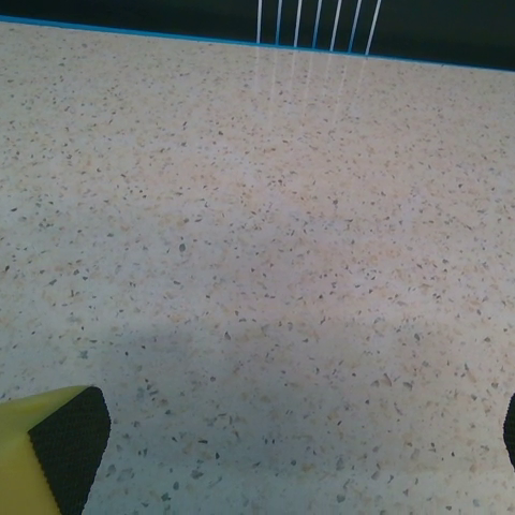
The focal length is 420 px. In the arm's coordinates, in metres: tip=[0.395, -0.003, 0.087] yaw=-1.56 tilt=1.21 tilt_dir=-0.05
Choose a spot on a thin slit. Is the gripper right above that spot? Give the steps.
Thin slit: pixel (366, 50)
Where the gripper would land: (276, 492)
Offset right in the image ≈ 0.070 m
Offset up in the image ≈ 0.399 m
Image right, in the arm's axes = (cos(yaw), sin(yaw)) = (cos(-1.56), sin(-1.56)) = (0.011, -1.000)
Image up, in the arm's axes = (-sin(yaw), cos(yaw)) = (1.000, 0.011)
Move = offset right * image right + offset up * image up = 0.070 * (0.011, -1.000) + 0.399 * (1.000, 0.011) = (0.400, -0.066) m
Goal = tip + move = (0.395, -0.003) + (0.400, -0.066) = (0.795, -0.069) m
Distance to move = sqrt(0.400^2 + (-0.066)^2) = 0.405 m
Lined up (within 0.02 m)? 0.405 >= 0.02, so no
